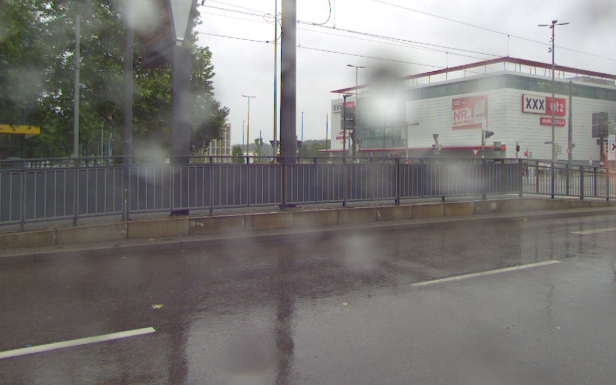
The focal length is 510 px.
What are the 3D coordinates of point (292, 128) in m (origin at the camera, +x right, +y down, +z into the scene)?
(-0.31, -1.18, 9.65)

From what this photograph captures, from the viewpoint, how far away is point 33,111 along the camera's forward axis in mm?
34245

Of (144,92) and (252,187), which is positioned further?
(144,92)

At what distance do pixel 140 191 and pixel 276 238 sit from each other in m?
2.32

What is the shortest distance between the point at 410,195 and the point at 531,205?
12.5ft

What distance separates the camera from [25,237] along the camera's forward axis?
6.70 m

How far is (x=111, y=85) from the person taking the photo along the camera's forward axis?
33423 millimetres

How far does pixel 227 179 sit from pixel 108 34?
3078 cm

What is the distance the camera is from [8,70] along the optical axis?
28.0 metres

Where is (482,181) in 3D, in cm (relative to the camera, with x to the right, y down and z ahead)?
(415, -26, 1250)

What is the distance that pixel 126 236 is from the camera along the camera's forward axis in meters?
7.51

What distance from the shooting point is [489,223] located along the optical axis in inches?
431

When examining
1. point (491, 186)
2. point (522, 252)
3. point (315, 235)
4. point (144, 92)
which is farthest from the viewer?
point (144, 92)

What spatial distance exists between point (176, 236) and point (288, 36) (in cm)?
426

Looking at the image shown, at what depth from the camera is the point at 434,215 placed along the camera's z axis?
10960 millimetres

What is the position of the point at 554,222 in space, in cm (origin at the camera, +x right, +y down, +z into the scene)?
(649, 73, 1401)

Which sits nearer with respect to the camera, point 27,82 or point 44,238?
point 44,238

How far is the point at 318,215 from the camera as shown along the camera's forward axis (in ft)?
31.3

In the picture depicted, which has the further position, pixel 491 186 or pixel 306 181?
pixel 491 186

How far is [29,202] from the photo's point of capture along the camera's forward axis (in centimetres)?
692

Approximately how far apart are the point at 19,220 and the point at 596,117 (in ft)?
186

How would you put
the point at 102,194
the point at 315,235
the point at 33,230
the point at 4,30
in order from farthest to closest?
the point at 4,30 > the point at 315,235 > the point at 102,194 > the point at 33,230

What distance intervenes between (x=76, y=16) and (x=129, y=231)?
3125mm
